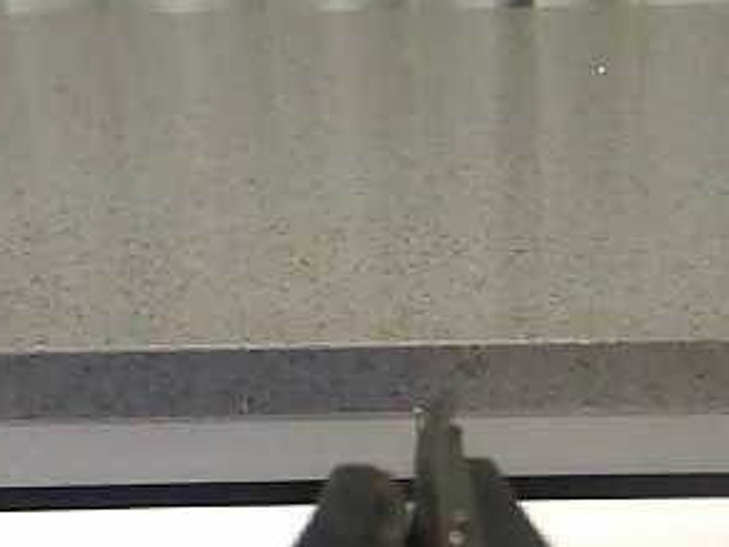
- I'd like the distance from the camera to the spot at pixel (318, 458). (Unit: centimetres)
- ~63.1 cm.
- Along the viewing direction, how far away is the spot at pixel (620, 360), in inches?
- ~23.3 in.
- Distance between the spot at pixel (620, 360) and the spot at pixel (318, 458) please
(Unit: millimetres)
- ~162 mm.
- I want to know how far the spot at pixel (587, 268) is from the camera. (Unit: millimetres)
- ~662 mm.
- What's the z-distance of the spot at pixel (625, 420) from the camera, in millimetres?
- ~613 mm.
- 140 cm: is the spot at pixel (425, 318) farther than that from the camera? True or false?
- False.
